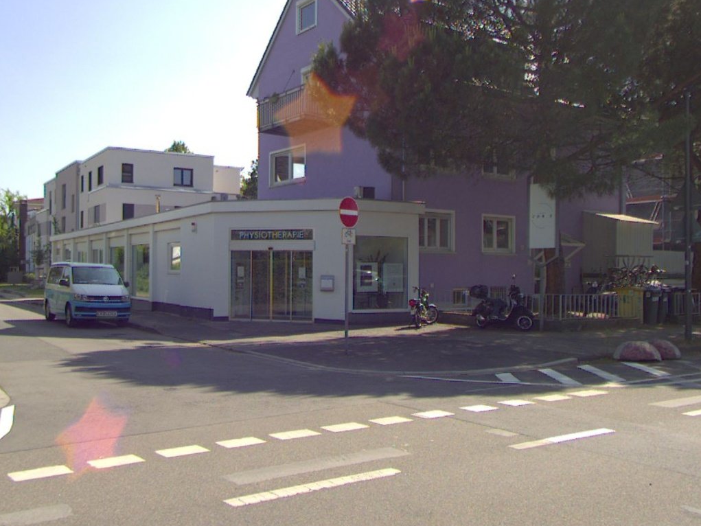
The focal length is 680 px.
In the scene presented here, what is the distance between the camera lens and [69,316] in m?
19.4

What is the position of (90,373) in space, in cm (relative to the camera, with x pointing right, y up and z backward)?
(-388, -159, -963)

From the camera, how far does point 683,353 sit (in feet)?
45.2

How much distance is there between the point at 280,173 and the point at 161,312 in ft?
31.5

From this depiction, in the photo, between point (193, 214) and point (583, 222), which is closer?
point (193, 214)

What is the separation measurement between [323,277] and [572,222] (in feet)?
45.3

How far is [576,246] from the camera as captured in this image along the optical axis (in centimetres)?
2993

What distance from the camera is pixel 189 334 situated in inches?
650

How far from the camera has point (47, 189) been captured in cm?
6501

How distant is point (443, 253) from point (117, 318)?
11.5 m

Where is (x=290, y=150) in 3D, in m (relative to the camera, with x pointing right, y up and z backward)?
(-2.68, 4.76, -29.62)

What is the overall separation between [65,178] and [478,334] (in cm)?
5104

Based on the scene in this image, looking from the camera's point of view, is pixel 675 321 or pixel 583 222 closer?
pixel 675 321

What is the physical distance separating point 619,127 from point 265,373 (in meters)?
10.7

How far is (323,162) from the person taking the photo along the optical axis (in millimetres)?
25443

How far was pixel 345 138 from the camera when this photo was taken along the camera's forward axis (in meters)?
24.4

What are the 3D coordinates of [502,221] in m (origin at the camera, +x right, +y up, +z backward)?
(5.87, 1.59, -28.21)

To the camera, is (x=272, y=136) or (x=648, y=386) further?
(x=272, y=136)

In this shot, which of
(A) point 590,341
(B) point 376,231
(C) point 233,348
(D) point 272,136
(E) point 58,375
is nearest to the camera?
(E) point 58,375

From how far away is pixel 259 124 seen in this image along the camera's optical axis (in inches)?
1016

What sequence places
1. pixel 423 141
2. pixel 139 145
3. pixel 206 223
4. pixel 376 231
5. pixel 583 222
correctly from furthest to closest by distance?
pixel 139 145, pixel 583 222, pixel 376 231, pixel 206 223, pixel 423 141

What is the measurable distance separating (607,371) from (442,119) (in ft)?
23.8

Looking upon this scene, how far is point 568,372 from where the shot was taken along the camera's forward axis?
35.4ft
